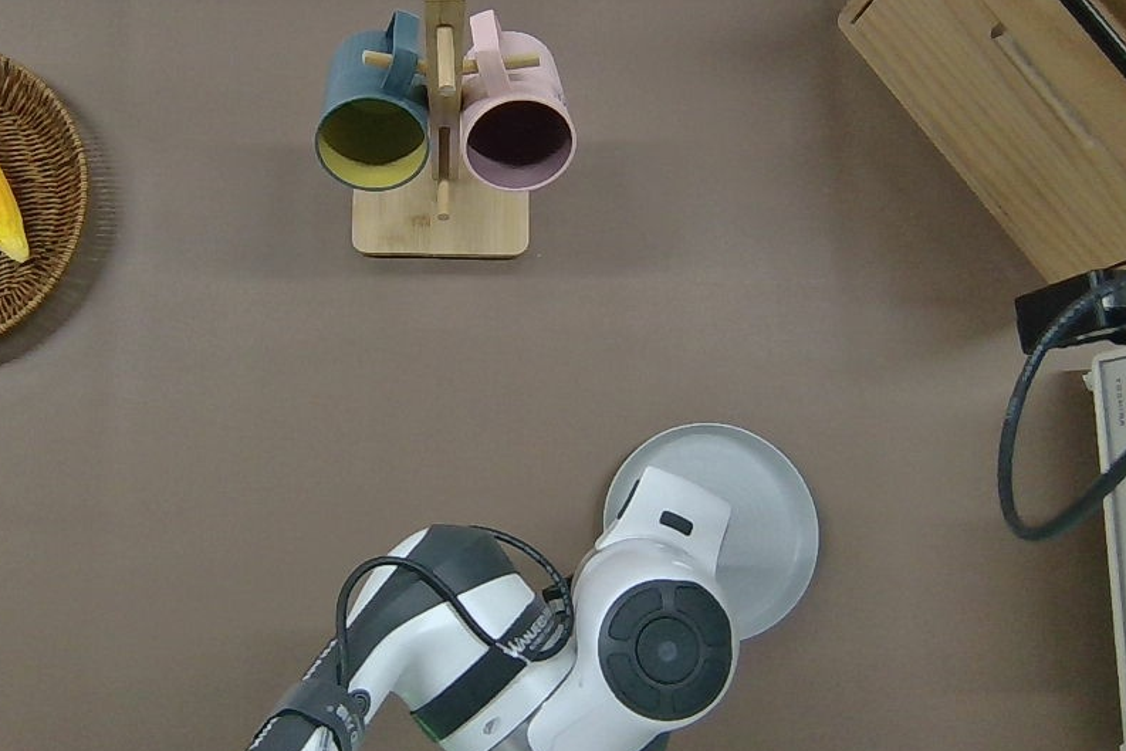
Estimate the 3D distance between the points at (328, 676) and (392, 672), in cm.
3.7
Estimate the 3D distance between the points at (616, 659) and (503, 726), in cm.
7.9
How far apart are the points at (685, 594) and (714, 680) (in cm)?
4.4
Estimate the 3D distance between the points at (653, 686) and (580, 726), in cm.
4.7
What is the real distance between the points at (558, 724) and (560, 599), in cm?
24.6
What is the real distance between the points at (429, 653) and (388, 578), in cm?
4.6
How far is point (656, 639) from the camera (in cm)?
48.9
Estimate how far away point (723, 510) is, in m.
0.645
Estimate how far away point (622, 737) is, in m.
0.498
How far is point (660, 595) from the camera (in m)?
0.497
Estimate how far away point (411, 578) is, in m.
0.532
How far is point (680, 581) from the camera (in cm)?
50.2
